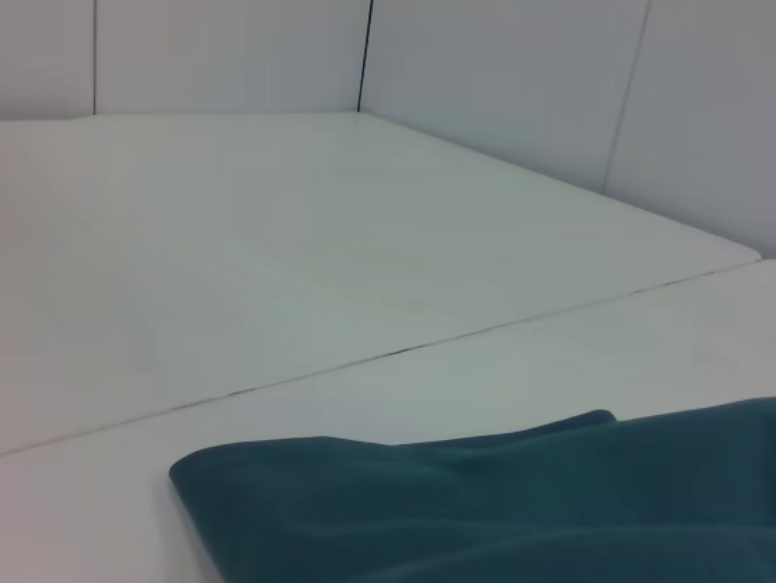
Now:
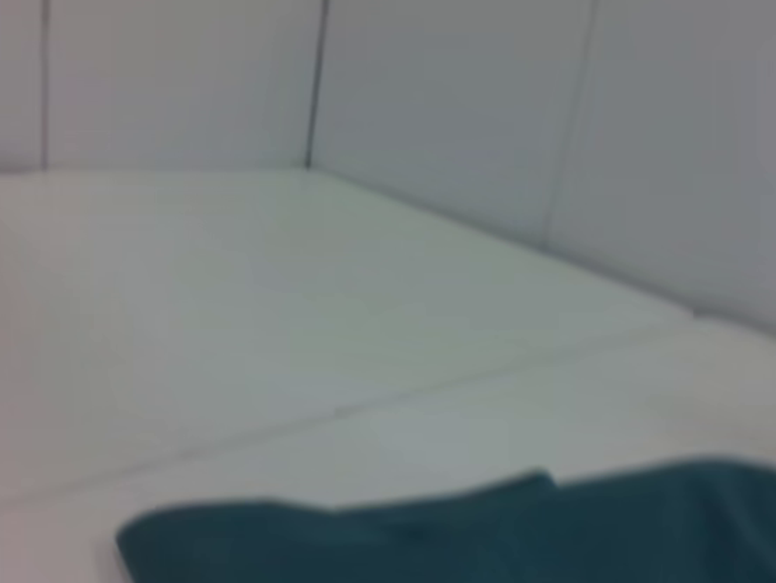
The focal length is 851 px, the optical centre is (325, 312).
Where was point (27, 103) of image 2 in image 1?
[77, 47]
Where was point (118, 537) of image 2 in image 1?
[172, 473]
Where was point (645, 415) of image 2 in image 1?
[711, 359]
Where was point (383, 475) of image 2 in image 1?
[437, 417]
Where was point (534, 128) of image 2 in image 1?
[596, 64]
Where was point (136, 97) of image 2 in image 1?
[185, 40]
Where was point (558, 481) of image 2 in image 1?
[619, 425]
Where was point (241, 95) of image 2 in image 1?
[291, 37]
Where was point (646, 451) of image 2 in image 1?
[712, 396]
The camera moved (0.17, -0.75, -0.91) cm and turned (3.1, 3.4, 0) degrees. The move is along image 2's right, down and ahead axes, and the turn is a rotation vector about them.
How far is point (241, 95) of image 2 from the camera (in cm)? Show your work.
In image 1: (291, 37)
Lens distortion: small
With the camera's turn undone = (291, 37) rotated by (-3.1, -3.4, 0) degrees = (241, 86)
Shift in y = 86 - 95 = -9 px, too small to triangulate
Depth ≈ 110.8 cm
